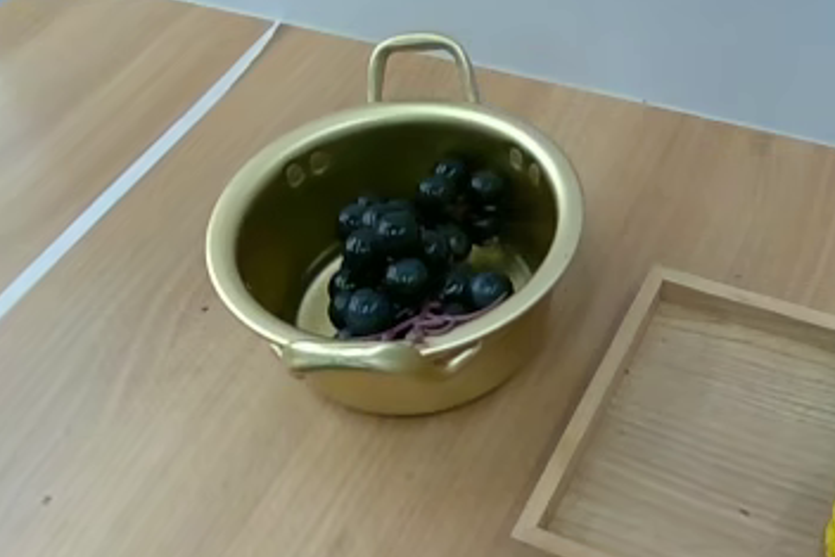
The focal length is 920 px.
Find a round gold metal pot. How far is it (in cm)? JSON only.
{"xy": [271, 238], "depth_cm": 44.1}
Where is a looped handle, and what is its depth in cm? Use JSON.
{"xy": [423, 41], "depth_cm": 45.0}
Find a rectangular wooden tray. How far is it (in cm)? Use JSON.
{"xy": [708, 451], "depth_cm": 39.8}
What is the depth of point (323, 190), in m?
0.462
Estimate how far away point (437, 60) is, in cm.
59.3
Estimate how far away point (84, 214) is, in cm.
52.0
